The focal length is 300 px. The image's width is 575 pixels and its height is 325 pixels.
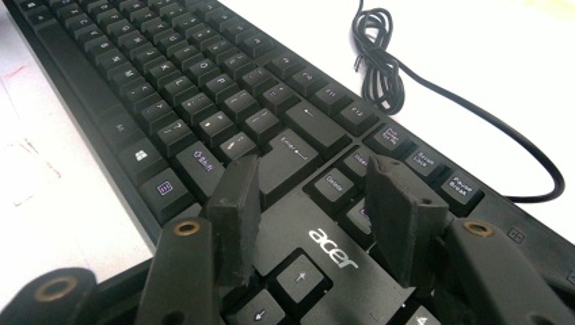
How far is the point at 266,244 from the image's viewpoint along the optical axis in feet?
0.392

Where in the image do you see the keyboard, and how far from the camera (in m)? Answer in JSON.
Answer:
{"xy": [202, 100], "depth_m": 0.161}

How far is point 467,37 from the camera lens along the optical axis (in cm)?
24.5

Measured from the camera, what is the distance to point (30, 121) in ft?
0.586

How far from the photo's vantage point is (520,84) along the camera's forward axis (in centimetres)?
21.0

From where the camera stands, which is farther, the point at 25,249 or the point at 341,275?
the point at 25,249

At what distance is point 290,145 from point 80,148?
0.122 metres

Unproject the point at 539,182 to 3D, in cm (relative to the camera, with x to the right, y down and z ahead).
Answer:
(13.7, 1.1, 15.9)

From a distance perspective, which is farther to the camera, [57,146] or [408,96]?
[408,96]

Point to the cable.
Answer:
(380,61)

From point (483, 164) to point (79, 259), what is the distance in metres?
0.211

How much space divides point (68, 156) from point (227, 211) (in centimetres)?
14.3

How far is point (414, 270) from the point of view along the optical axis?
0.074 metres

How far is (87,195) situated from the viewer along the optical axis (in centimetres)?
15.0

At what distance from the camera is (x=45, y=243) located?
13.5cm

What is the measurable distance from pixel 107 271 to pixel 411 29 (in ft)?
0.894

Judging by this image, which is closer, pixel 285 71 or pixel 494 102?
pixel 285 71

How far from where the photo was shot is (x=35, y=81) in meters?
0.200

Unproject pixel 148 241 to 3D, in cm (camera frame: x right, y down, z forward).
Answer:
(-6.4, 3.7, 13.5)
